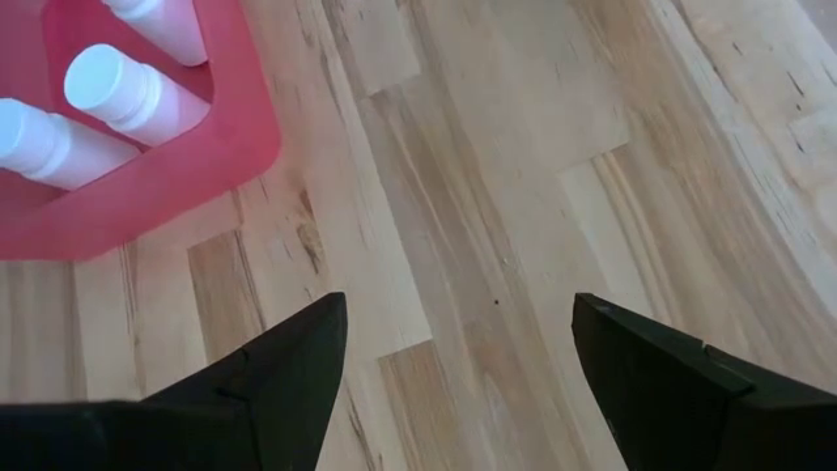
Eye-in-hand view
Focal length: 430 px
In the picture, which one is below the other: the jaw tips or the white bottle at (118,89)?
The jaw tips.

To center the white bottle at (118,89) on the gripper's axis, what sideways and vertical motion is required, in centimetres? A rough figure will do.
17cm left, 5cm up.

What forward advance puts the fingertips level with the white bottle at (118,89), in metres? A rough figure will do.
0.13m.

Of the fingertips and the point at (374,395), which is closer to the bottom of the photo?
The point at (374,395).

